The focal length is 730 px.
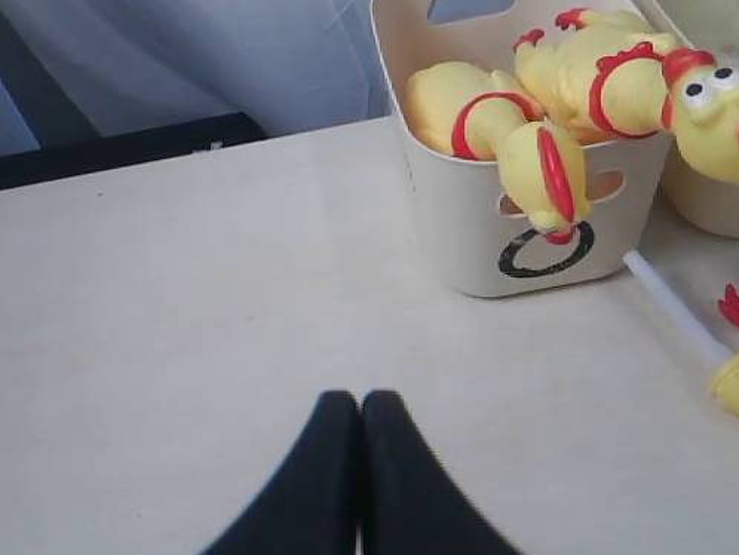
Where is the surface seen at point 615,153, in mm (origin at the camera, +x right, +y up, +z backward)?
(144, 73, -431)

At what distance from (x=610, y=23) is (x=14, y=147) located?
36.20 inches

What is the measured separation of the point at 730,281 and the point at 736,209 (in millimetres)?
51

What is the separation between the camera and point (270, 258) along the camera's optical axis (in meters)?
0.595

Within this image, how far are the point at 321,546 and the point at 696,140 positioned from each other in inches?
9.90

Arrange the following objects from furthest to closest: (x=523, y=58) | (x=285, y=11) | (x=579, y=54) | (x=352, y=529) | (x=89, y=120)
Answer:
(x=89, y=120) → (x=285, y=11) → (x=523, y=58) → (x=579, y=54) → (x=352, y=529)

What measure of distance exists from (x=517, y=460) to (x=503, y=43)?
1.195 feet

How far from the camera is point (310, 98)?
2.885ft

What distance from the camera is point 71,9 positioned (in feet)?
2.754

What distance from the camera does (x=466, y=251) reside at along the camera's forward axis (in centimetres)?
50.0

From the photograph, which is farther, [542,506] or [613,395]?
[613,395]

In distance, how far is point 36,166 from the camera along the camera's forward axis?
0.998m

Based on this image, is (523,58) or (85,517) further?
(523,58)

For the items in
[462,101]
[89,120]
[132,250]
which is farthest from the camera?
[89,120]

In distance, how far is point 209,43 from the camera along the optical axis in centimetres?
82.5

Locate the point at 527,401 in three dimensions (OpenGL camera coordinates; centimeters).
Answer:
(10.3, -8.1, -48.6)

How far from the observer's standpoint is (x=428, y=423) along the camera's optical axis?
0.483 metres

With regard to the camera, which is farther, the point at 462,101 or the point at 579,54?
the point at 462,101

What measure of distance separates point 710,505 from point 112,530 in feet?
1.167

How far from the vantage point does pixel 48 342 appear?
0.563 meters

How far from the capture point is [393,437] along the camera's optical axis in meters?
0.099

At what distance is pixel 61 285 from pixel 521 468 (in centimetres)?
39.3

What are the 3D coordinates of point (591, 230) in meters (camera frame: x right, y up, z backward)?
(0.148, 0.031, -0.491)
